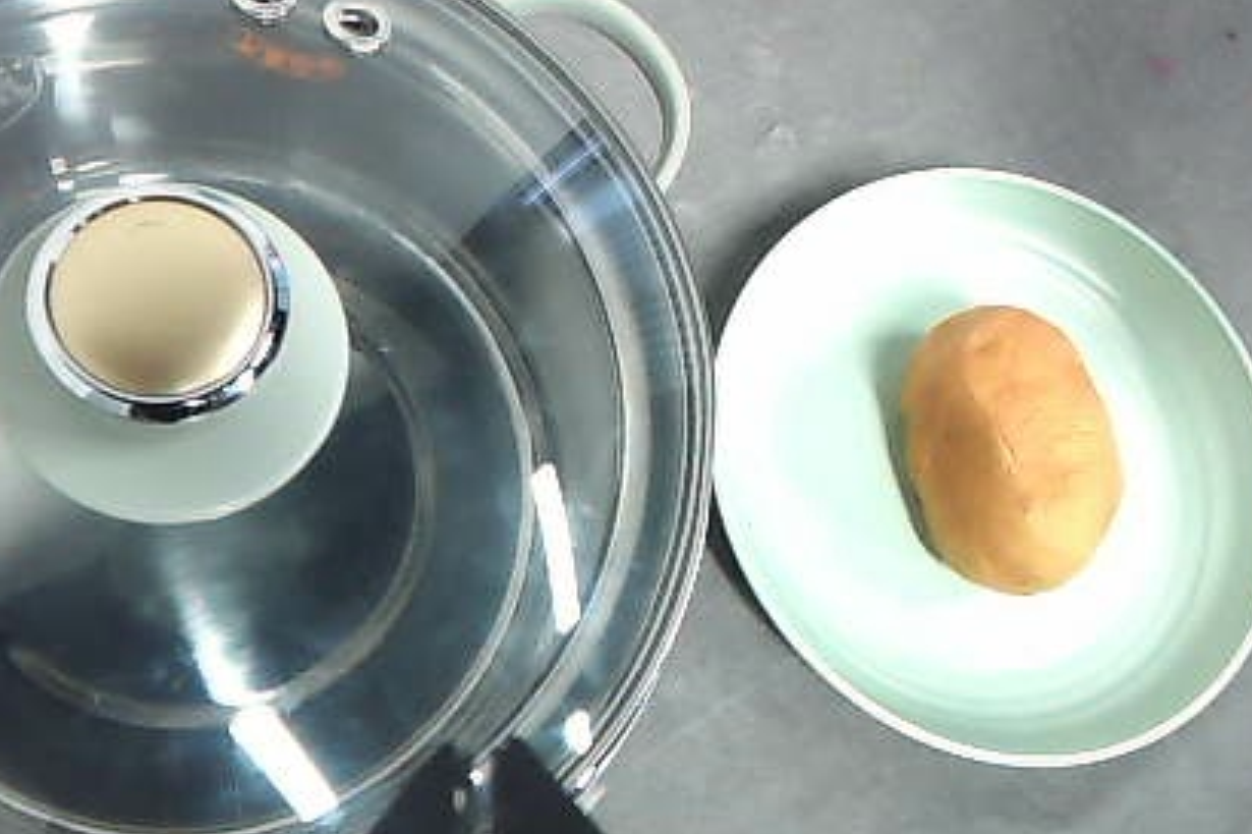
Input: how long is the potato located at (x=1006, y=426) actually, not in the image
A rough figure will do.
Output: about 9 centimetres
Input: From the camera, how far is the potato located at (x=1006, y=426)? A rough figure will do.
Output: about 44 centimetres
